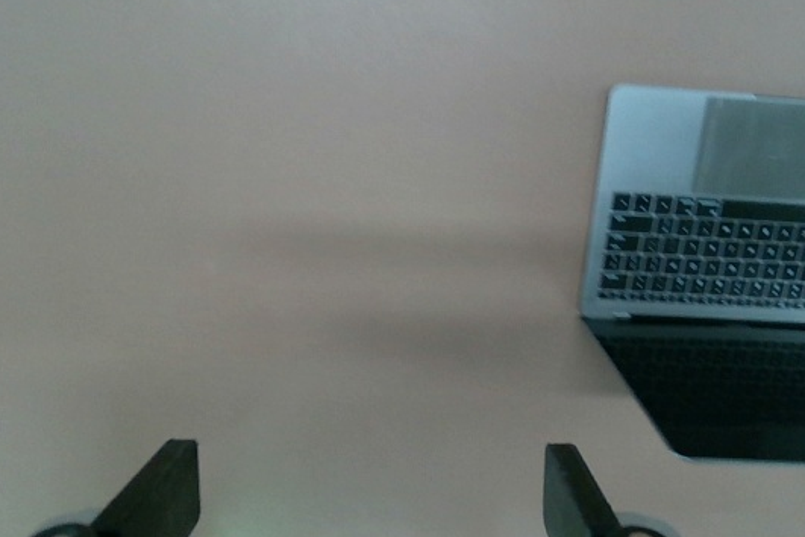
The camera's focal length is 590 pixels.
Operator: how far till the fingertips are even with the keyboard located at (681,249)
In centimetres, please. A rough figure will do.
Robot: 37 cm
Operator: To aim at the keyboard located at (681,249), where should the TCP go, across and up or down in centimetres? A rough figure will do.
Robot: Right: 25 cm; up: 1 cm
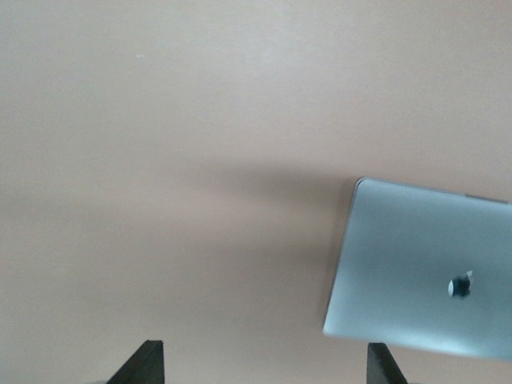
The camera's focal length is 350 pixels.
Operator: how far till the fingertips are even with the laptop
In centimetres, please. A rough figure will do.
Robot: 25 cm
